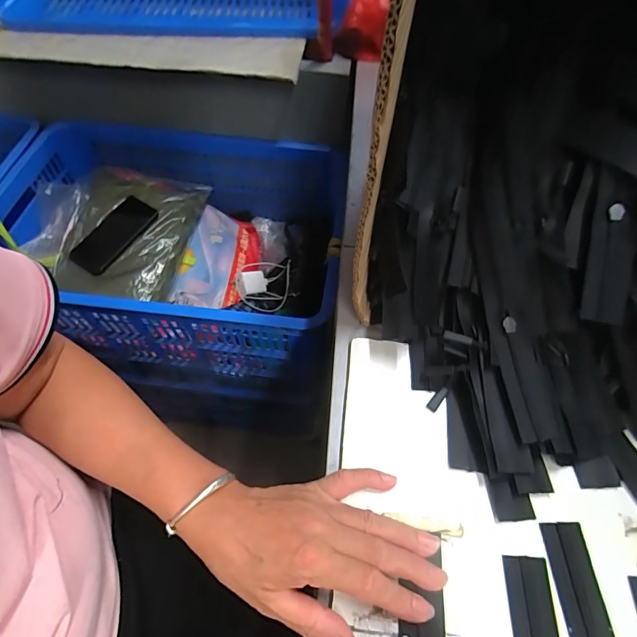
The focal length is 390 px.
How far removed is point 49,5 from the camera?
27.95 inches

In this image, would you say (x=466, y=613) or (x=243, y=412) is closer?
(x=466, y=613)

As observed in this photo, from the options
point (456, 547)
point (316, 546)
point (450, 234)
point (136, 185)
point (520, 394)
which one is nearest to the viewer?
point (316, 546)

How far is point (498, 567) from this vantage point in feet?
0.925

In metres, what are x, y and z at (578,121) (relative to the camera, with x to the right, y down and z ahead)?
(0.212, -0.161, 0.321)

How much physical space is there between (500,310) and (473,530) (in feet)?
0.572

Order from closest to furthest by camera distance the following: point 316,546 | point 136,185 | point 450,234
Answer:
point 316,546
point 450,234
point 136,185

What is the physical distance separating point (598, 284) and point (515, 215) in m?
0.084

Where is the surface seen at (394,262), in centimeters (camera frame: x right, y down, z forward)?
(6.4, -4.7, 33.1)

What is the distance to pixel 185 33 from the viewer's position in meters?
0.711

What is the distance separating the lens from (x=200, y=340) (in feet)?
2.159

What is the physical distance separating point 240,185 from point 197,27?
282 mm

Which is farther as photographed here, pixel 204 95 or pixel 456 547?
pixel 204 95

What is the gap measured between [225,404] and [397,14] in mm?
859

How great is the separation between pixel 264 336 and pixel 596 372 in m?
0.429

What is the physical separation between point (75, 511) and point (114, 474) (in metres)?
0.037

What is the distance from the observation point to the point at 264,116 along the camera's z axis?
70.0 centimetres

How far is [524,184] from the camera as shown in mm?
335

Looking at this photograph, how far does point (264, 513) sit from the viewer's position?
0.276 metres

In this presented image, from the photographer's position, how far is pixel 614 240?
0.308m

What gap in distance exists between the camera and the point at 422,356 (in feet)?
1.180

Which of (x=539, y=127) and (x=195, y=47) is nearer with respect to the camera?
(x=539, y=127)

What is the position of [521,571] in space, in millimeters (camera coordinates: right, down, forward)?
(144, 180, 280)
